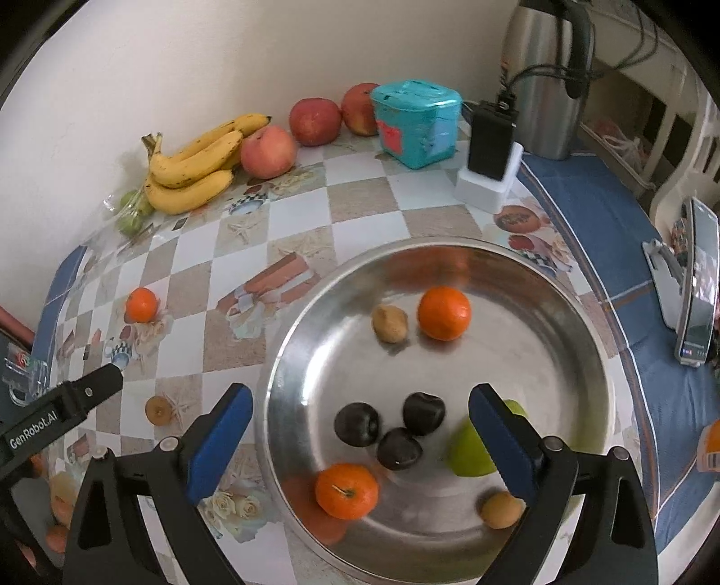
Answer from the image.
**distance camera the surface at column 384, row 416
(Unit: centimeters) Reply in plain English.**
In this image, the depth of the surface at column 384, row 416 is roughly 17.5 cm.

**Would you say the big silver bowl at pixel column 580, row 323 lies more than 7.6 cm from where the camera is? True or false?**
True

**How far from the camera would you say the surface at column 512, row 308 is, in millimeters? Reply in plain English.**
In this image, the depth of the surface at column 512, row 308 is roughly 185 mm.

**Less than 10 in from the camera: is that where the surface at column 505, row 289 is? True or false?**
True

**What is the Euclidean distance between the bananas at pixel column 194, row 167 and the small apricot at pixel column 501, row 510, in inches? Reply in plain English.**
The distance from the bananas at pixel column 194, row 167 to the small apricot at pixel column 501, row 510 is 18.0 in.

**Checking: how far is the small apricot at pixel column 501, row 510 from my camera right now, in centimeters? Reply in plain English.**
The range from the camera to the small apricot at pixel column 501, row 510 is 11.5 cm.

